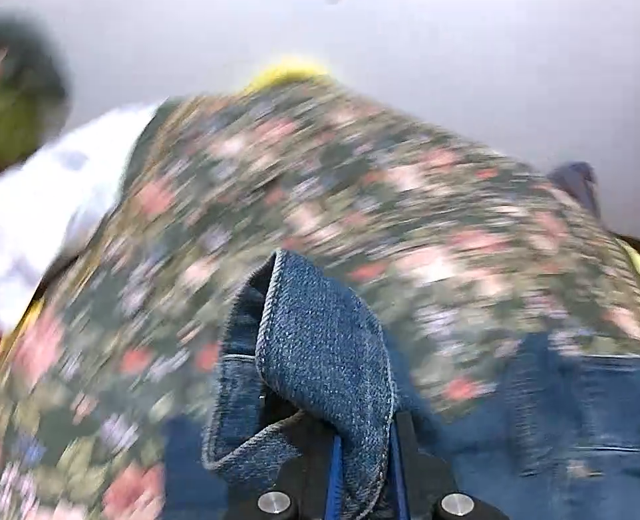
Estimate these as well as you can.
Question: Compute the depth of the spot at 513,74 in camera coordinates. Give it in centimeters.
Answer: 125.7 cm from the camera.

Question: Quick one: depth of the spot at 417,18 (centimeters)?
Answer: It's about 116.6 cm away.

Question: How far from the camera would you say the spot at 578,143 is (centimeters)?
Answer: It's roughly 139.2 cm from the lens.

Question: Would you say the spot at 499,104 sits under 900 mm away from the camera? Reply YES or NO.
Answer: NO

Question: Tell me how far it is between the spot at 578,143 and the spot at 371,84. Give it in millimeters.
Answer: Close to 875 mm.

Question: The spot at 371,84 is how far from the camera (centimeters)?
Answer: Close to 132.3 cm.

